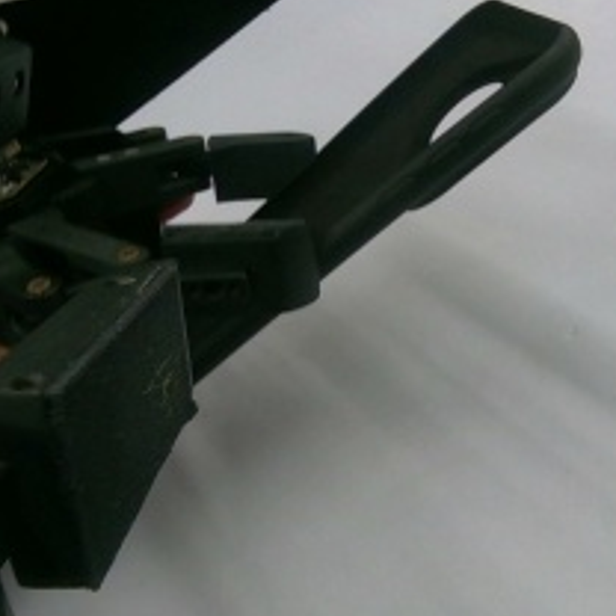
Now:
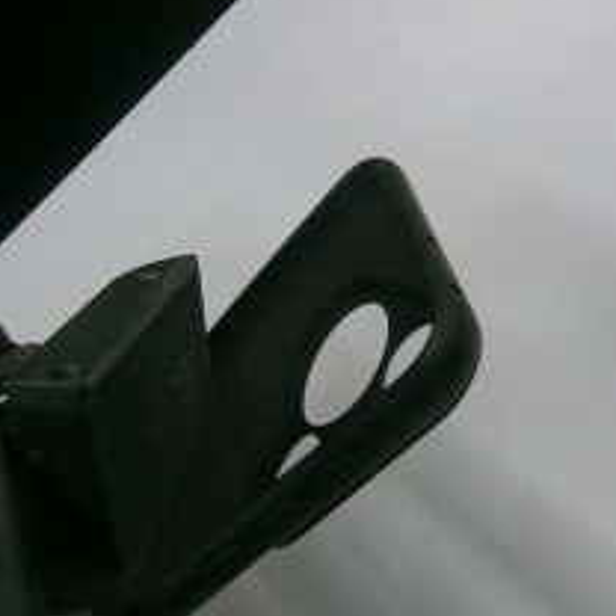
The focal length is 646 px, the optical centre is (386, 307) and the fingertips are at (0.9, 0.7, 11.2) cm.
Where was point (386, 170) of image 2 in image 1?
[499, 11]
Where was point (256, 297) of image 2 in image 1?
[381, 107]
